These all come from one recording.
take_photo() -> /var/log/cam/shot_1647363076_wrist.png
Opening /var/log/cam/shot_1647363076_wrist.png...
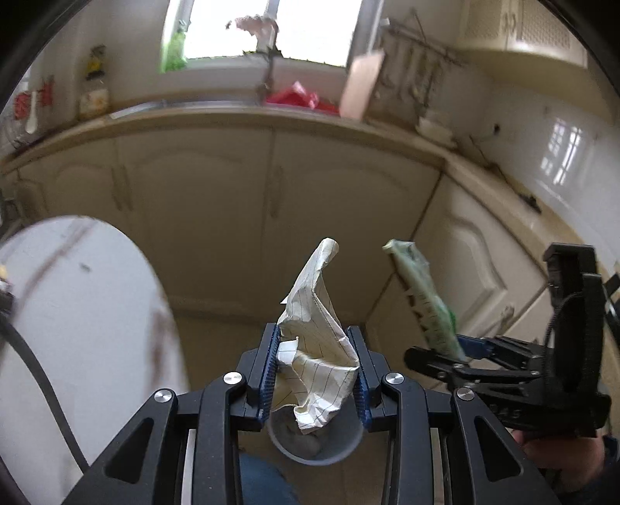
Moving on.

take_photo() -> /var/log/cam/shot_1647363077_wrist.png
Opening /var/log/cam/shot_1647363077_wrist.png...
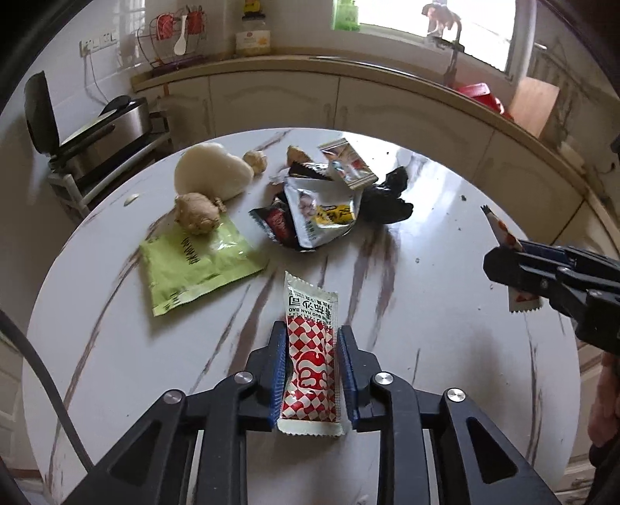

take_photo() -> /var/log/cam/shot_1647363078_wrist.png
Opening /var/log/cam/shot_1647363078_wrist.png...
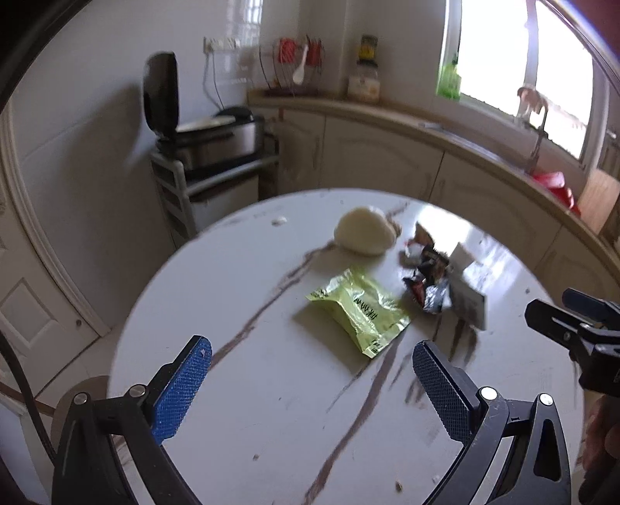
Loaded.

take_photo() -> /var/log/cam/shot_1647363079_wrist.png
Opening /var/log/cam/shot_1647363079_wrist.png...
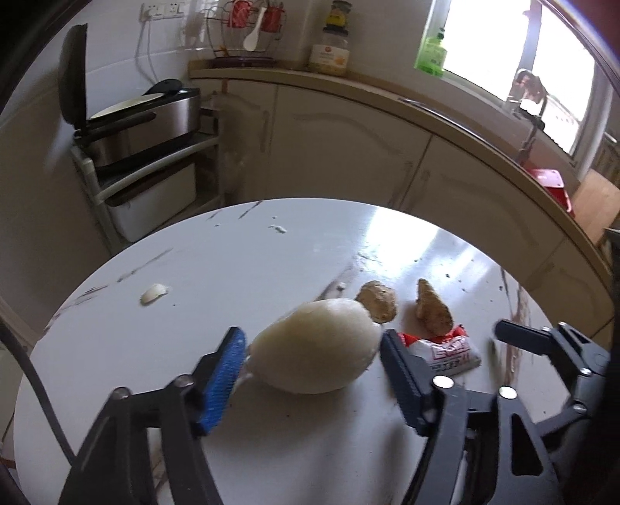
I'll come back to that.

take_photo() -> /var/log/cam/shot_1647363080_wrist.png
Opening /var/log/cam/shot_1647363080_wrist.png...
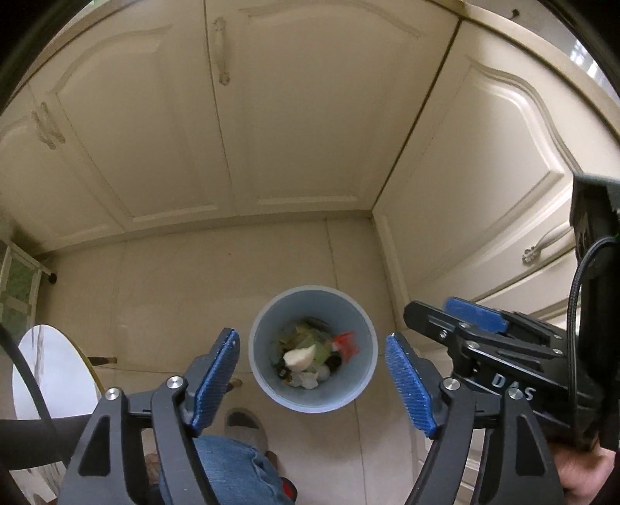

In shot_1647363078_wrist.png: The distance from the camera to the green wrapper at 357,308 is 10 inches.
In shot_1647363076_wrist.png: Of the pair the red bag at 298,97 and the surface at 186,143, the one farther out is the red bag at 298,97.
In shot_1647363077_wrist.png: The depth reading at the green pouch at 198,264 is 7 inches.
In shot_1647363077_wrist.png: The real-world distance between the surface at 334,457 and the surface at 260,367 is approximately 3 inches.
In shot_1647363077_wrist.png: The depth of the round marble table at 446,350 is 6 inches.
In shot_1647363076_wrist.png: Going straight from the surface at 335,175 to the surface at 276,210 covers 7 inches.
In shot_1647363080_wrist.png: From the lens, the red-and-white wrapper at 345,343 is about 24 inches away.
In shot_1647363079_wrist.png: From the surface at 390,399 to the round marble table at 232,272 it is 6 inches.
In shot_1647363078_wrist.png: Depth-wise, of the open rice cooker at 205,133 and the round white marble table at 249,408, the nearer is the round white marble table.
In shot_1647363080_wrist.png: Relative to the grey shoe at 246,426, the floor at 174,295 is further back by 6 inches.
